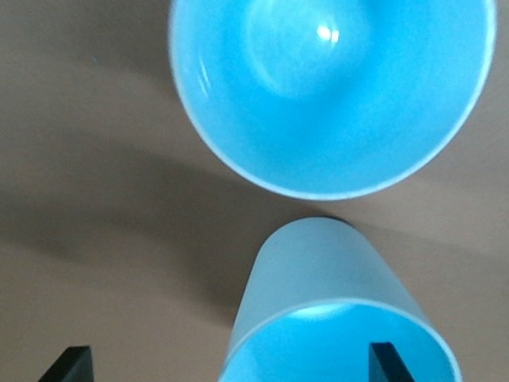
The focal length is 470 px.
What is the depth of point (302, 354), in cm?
20.9
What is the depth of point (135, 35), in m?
0.189
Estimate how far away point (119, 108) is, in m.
0.199
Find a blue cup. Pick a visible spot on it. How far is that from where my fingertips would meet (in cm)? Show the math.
Where the fingertips would meet: pixel (232, 349), depth ≈ 16.4 cm
Blue cup: pixel (331, 20), depth ≈ 18.3 cm
Ahead = object depth - fingertip depth = 18.3 - 16.4 = 1.9 cm
Right of the fingertips ≈ 3.7 cm
Down from the fingertips ≈ -12.2 cm
Distance = sqrt(ahead^2 + right^2 + down^2) = sqrt(1.9^2 + 3.7^2 + (-12.2)^2) = 12.9 cm
